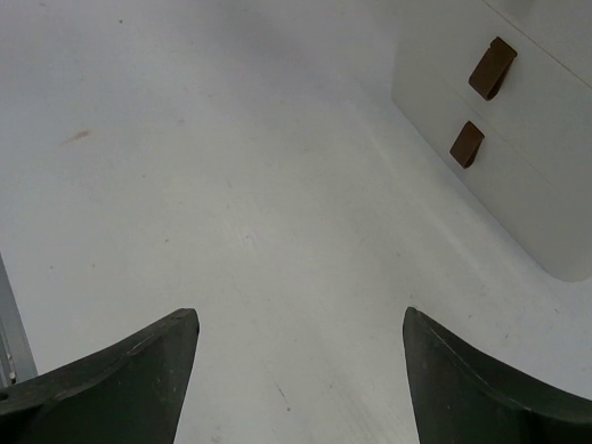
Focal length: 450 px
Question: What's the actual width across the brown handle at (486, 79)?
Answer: 2.0 cm

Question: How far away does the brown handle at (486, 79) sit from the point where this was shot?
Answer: 30.5 cm

